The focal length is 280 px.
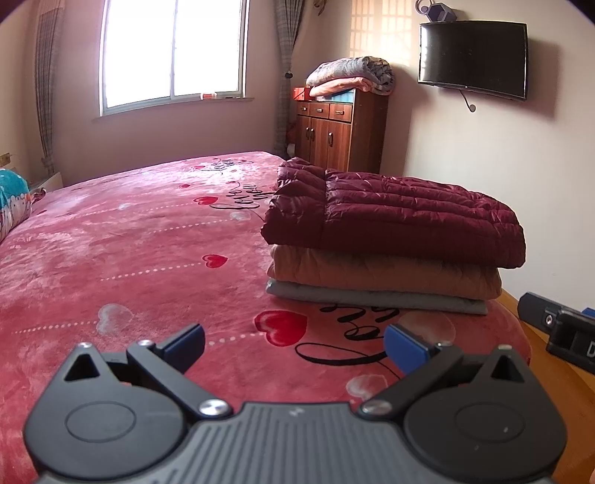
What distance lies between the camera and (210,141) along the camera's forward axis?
7.666 feet

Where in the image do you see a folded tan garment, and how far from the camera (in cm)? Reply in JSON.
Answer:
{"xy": [383, 272], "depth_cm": 42.7}

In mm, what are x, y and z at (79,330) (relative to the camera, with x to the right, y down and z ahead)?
(-373, 117, 370)

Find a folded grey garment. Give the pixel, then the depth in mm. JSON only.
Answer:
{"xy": [376, 296], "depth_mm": 444}

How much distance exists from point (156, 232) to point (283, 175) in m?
0.409

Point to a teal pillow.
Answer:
(11,201)

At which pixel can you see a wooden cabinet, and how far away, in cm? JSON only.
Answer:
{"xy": [335, 127], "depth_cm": 185.8}

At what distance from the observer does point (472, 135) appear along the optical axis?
1.157 metres

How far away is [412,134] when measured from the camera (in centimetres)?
156.3

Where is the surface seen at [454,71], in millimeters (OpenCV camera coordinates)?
(822, -985, 1019)

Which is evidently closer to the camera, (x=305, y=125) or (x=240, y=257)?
(x=240, y=257)

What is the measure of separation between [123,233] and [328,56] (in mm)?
2444

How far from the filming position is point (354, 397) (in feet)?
1.026

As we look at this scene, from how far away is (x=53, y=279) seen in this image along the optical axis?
0.480m

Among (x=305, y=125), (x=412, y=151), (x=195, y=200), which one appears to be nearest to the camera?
(x=195, y=200)

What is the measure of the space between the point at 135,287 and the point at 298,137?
7.508 feet

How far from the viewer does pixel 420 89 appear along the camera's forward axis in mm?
1367

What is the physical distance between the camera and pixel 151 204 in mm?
822

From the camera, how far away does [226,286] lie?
0.498 metres

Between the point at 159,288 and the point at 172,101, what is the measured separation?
89.33 inches

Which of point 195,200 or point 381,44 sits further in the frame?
point 381,44

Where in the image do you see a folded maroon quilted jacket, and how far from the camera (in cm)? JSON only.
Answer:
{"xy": [402, 216], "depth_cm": 38.7}

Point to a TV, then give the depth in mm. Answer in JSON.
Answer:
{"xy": [472, 58], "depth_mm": 878}
